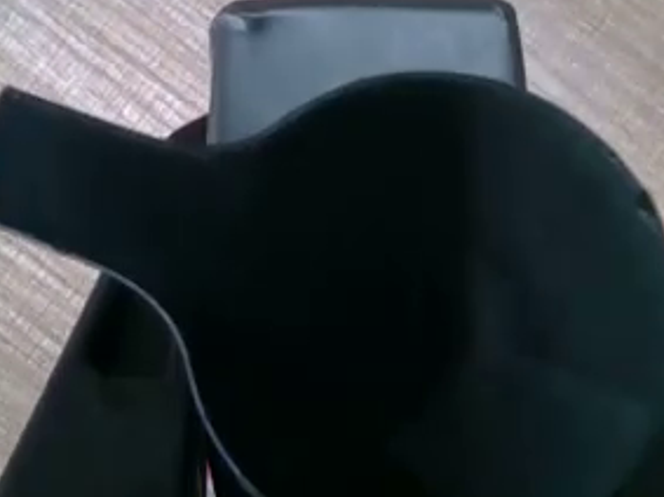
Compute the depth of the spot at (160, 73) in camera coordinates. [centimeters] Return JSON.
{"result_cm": 20.2}
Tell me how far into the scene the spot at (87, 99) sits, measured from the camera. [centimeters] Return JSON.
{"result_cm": 19.9}
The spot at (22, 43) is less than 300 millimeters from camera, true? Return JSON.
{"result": true}
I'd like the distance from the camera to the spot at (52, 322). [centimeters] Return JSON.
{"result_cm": 20.1}
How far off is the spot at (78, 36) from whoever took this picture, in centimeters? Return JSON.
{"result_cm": 19.8}
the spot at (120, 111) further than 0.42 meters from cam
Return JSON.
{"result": false}
